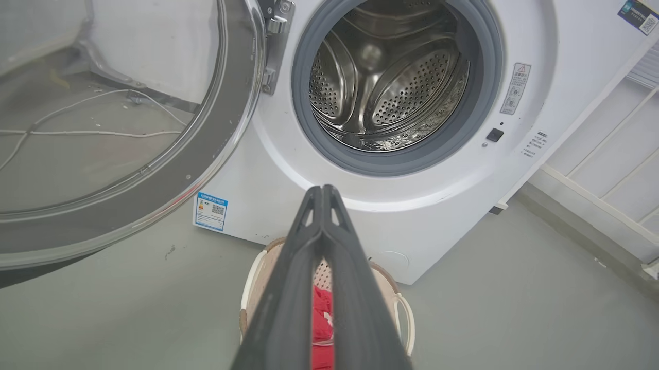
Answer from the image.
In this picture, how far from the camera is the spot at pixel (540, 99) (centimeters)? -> Roughly 39.9 centimeters from the viewpoint.
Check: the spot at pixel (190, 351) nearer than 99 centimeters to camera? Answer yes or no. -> Yes
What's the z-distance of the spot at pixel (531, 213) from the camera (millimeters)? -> 1438 millimeters from the camera.
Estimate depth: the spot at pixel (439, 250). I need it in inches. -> 24.0 inches, roughly.
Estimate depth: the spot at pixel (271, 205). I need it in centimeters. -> Somewhere near 56.0 centimeters.
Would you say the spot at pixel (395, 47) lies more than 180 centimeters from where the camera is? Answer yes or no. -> No
